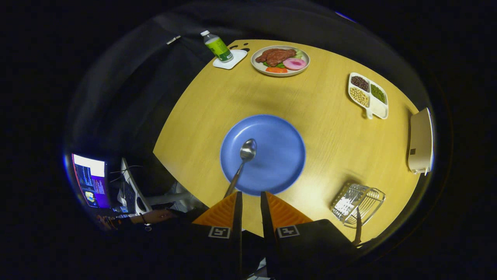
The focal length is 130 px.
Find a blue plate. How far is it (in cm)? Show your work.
Position in the image: (283, 135)
Opposite edges: (219, 155), (305, 155)
Span in the image = 305 - 219 = 86 px
Actual span ≈ 20.8 cm
Depth = focal length * actual span / span in the image = 130 * 20.8 / 86 = 31.4 cm
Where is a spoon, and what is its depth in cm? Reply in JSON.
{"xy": [244, 159], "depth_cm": 31.7}
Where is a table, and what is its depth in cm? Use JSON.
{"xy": [326, 116], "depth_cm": 28.6}
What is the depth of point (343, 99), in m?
0.276
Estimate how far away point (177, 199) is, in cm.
105.4
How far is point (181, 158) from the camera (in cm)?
39.4
